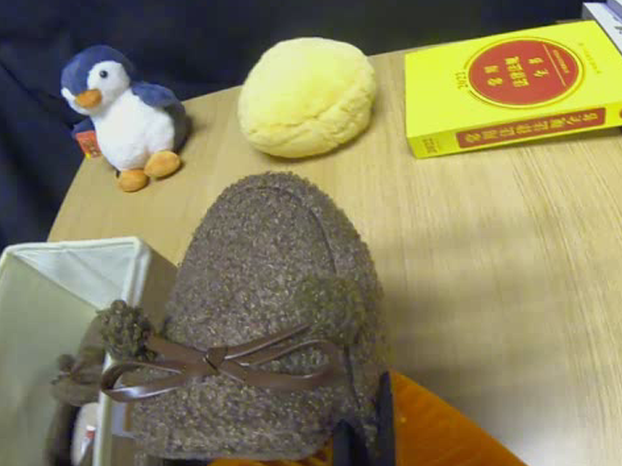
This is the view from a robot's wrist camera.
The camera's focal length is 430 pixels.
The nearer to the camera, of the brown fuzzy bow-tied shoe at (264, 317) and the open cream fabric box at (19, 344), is the brown fuzzy bow-tied shoe.
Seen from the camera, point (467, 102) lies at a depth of 42.0 cm.
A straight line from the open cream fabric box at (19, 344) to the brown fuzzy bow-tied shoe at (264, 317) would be 34.0 cm long.
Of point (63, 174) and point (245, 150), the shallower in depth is point (245, 150).
